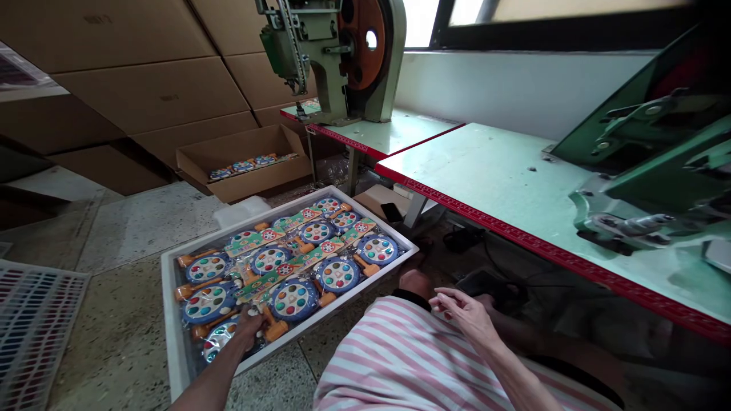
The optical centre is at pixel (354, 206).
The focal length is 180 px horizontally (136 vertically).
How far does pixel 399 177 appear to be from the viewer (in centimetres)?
49.6

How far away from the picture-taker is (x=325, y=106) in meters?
0.837

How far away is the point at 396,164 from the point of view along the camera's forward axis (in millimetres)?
529

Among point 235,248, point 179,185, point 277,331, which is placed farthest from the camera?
point 179,185

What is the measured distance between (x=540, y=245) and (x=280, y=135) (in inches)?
67.44

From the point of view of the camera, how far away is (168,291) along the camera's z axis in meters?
0.634

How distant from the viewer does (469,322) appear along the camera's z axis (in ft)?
1.073

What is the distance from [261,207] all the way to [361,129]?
0.776 m

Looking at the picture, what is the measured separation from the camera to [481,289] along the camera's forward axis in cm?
81.9

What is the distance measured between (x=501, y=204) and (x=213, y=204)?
1.883 m

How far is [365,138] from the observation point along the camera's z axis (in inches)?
30.93

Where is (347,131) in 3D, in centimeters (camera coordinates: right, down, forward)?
(-3.3, -47.9, 86.3)

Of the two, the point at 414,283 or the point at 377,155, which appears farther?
the point at 377,155

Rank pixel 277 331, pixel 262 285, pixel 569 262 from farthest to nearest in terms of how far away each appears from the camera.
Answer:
pixel 262 285 > pixel 277 331 > pixel 569 262

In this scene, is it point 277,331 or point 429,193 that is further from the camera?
point 277,331

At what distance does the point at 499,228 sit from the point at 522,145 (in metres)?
0.444

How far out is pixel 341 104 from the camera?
0.850 metres

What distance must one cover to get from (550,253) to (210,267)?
105.3 centimetres

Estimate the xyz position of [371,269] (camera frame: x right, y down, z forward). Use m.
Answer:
(0.065, 0.303, 0.657)

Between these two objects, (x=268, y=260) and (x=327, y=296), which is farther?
(x=268, y=260)

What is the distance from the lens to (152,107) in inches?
38.23

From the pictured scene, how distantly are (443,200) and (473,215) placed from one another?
74 mm

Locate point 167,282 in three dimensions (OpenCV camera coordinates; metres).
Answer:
(-0.687, 0.369, 0.659)
